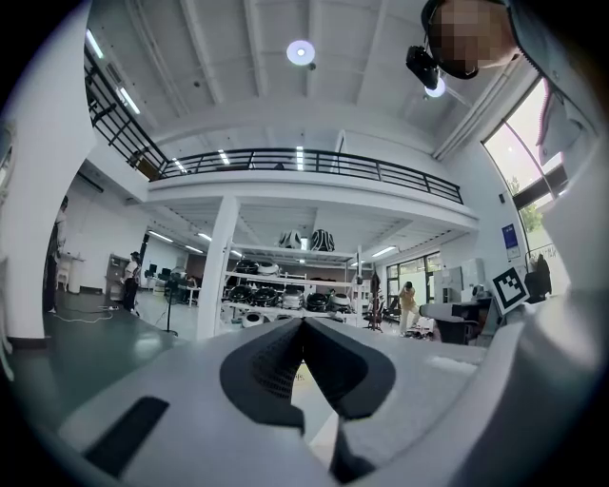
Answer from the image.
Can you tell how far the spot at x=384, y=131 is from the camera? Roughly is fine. 2.9 m
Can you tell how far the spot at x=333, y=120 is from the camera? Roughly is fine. 3.0 m
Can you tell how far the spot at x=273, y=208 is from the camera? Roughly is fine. 2.9 m
